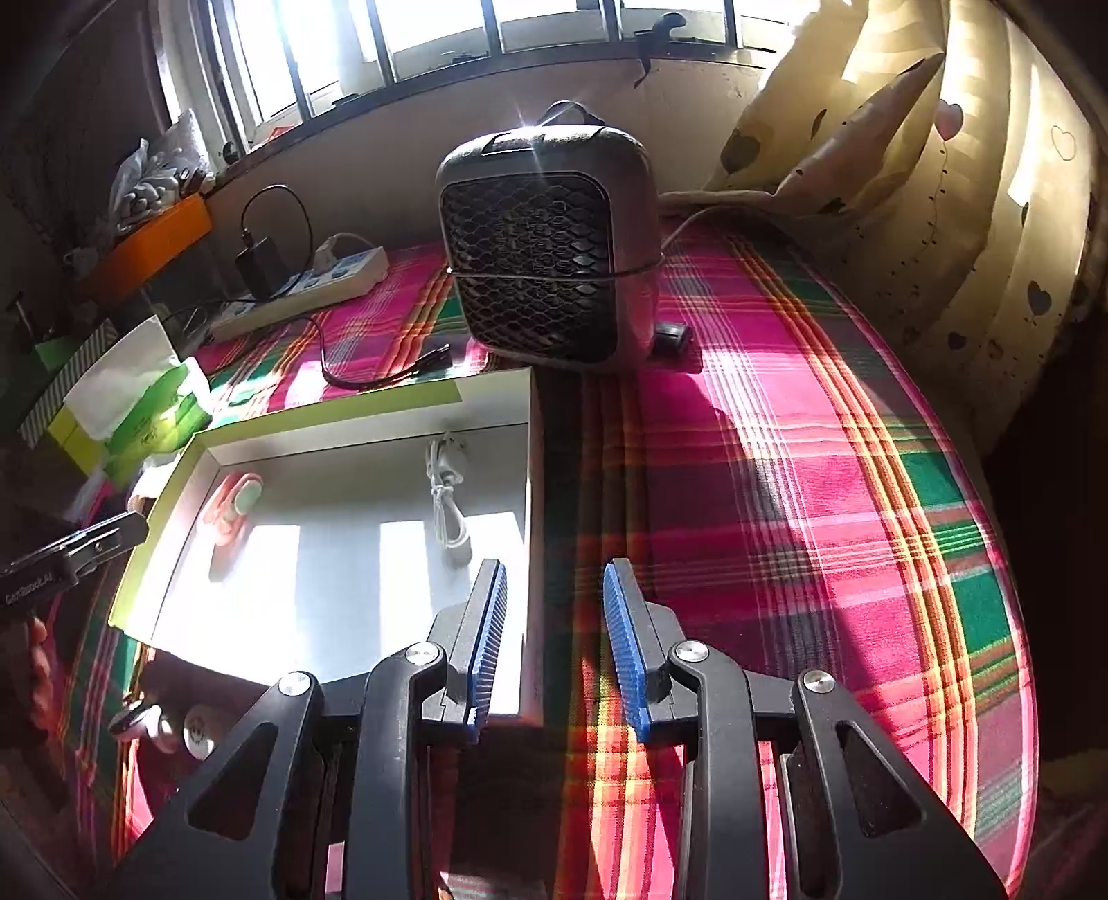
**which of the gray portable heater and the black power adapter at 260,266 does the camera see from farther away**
The black power adapter

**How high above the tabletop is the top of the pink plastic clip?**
0.7 in

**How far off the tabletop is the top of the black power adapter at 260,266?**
3.6 in

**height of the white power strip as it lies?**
1.0 in

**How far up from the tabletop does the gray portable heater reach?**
5.3 in

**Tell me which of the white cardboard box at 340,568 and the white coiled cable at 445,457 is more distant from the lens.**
The white coiled cable

